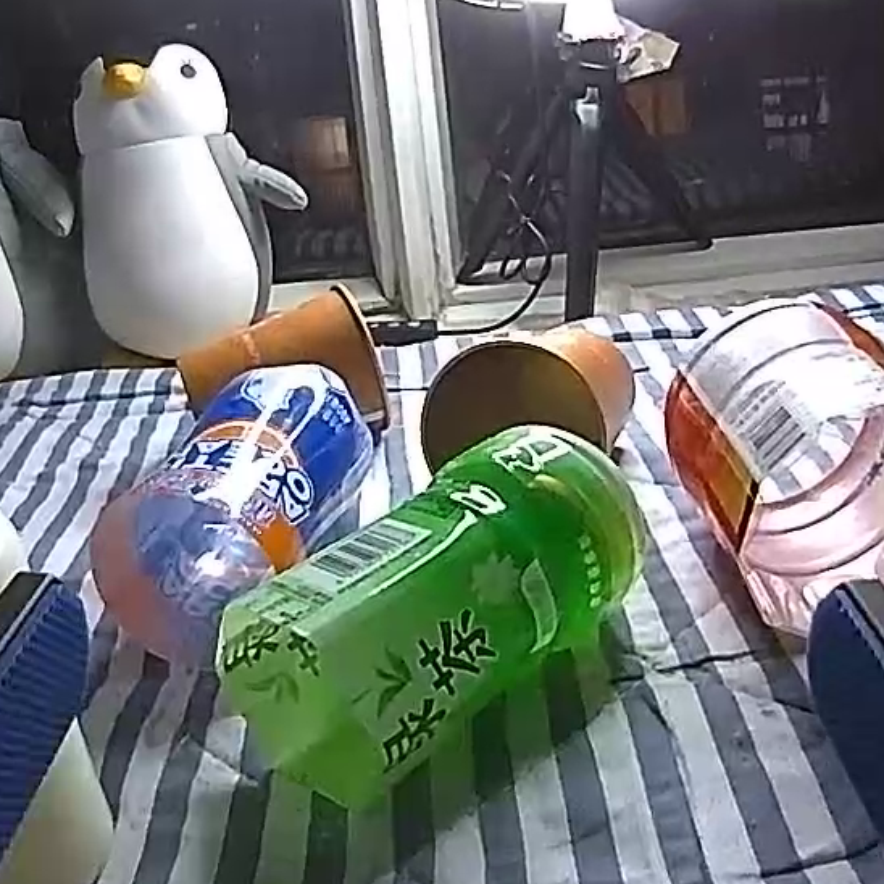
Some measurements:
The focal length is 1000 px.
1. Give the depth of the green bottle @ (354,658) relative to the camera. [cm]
22.1 centimeters.
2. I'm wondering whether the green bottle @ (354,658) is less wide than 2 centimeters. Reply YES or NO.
NO.
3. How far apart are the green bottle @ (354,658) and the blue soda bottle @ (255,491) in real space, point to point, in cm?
9.7 centimeters.
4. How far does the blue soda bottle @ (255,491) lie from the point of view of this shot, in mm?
307 millimeters.
